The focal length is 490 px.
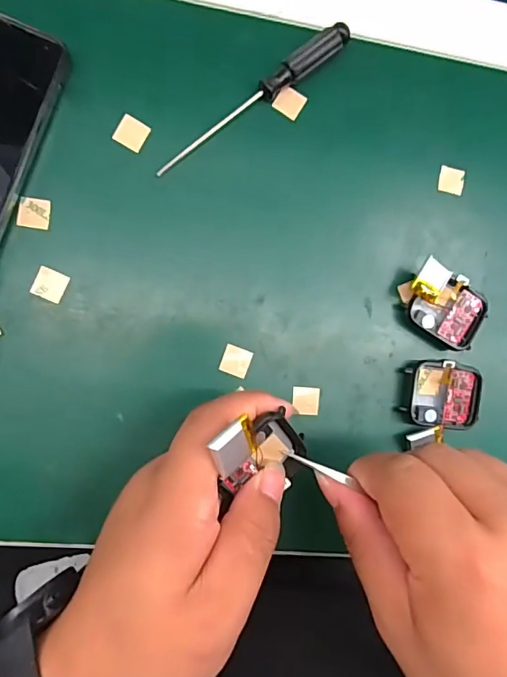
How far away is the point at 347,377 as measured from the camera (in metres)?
0.285

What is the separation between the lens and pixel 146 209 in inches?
10.40

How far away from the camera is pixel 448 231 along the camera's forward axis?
29.6cm

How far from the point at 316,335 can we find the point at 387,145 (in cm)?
12.0

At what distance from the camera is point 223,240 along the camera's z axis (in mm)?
272

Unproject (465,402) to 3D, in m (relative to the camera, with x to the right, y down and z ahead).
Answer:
(0.124, 0.038, 0.285)

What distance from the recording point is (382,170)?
28.8cm

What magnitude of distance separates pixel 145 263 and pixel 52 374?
7.6 cm

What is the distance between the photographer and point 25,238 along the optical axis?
25.3 cm

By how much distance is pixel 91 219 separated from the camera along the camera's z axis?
259 mm

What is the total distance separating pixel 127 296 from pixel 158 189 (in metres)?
0.060

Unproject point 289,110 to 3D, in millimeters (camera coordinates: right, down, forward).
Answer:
(21, -129, 278)

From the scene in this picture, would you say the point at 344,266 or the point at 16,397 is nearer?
the point at 16,397

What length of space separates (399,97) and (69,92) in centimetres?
18.5

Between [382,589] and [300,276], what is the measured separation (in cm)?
16.1

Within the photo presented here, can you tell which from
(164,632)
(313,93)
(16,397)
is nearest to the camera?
(164,632)

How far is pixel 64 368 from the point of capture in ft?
0.838

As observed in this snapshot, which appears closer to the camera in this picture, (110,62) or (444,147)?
(110,62)

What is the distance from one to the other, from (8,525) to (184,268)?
0.158 m

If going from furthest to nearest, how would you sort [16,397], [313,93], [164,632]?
1. [313,93]
2. [16,397]
3. [164,632]

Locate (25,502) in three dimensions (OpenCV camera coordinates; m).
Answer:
(-0.116, 0.083, 0.249)

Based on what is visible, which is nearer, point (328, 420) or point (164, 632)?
point (164, 632)

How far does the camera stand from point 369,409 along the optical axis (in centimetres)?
28.6
